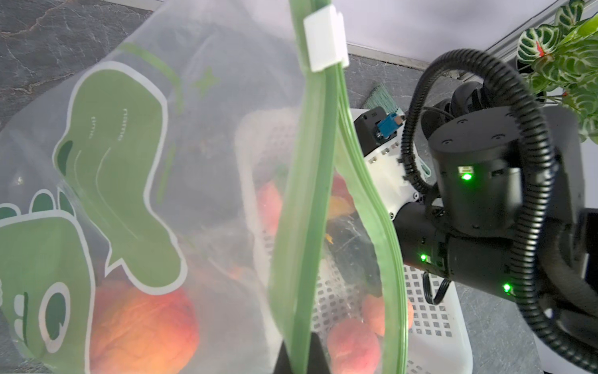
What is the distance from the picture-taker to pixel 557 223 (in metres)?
0.14

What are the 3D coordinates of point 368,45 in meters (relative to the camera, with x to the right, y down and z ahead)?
(0.148, -0.283, 0.591)

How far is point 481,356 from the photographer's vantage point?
1.647 feet

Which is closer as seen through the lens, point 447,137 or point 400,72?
point 447,137

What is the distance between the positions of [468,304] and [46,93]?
0.72 m

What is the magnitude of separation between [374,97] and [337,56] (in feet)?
1.58

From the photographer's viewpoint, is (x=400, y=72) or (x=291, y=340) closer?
(x=291, y=340)

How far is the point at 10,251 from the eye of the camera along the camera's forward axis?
0.649 feet

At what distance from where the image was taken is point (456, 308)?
0.36 meters

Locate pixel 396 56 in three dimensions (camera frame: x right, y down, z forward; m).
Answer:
(0.217, -0.272, 0.615)

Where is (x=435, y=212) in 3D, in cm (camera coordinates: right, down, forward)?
(9.6, 1.7, 19.2)

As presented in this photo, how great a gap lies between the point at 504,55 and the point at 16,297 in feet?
2.94

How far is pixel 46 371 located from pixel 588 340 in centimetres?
40.7

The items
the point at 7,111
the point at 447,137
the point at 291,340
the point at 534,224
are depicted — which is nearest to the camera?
the point at 291,340

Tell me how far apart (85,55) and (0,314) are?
0.909 ft

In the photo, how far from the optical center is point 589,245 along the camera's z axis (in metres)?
0.14

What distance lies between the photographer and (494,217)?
15.2 cm

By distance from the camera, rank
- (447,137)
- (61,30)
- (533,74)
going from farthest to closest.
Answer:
(533,74), (61,30), (447,137)

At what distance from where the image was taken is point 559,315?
0.443 feet

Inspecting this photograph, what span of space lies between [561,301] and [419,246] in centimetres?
7.8

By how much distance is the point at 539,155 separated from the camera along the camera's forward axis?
0.406 feet

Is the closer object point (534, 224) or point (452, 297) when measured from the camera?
point (534, 224)

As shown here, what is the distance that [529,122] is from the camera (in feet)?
0.40
